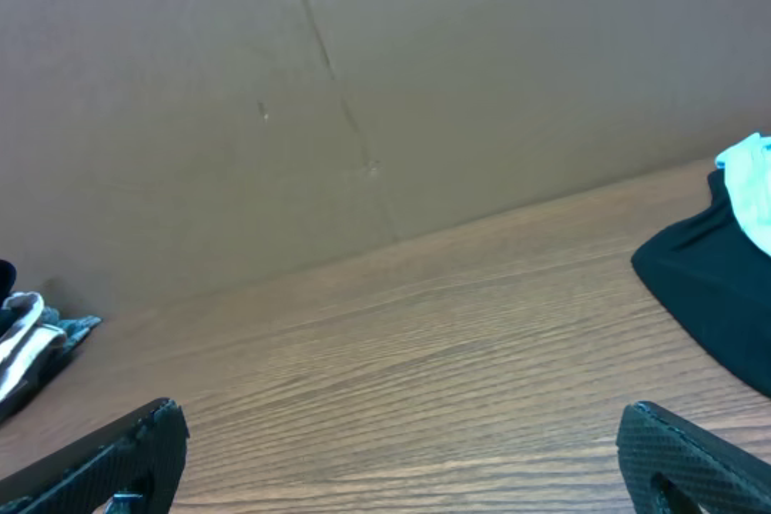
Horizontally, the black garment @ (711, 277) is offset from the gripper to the right.
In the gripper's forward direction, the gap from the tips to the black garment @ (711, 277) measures 25cm.
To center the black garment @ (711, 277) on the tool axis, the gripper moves 24cm to the right and 9cm down.
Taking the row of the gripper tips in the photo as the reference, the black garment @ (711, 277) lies above it.
